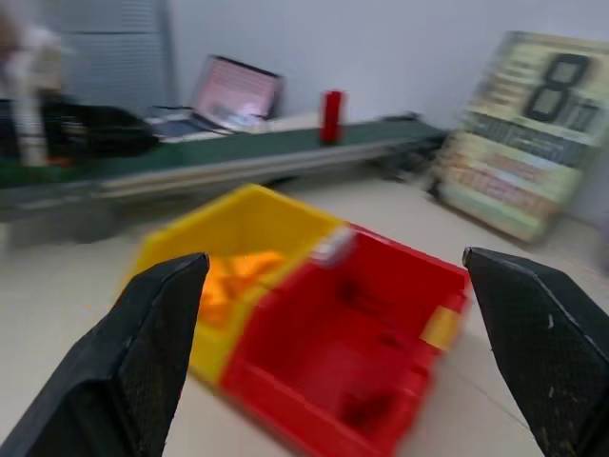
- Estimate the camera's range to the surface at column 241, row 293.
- around 342 millimetres
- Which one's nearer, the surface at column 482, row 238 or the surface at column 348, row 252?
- the surface at column 348, row 252
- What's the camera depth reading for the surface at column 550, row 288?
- around 70 millimetres
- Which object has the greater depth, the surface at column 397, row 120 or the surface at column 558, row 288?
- the surface at column 397, row 120
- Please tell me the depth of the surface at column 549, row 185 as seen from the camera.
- around 464 millimetres
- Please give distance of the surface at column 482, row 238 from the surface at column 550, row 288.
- around 481 millimetres
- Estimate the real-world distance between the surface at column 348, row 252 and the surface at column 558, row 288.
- around 272 millimetres
